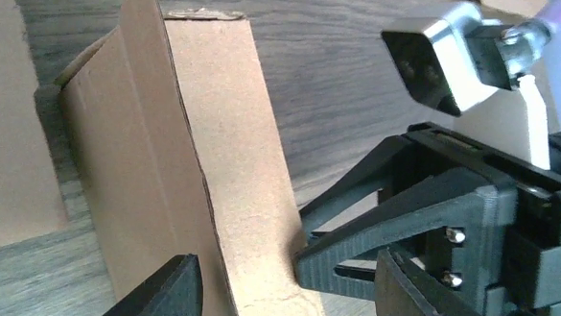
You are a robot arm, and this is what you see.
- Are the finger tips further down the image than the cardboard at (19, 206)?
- yes
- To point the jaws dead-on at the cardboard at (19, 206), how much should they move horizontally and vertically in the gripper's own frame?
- 113 mm left, 20 mm down
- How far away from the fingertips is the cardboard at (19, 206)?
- about 128 mm
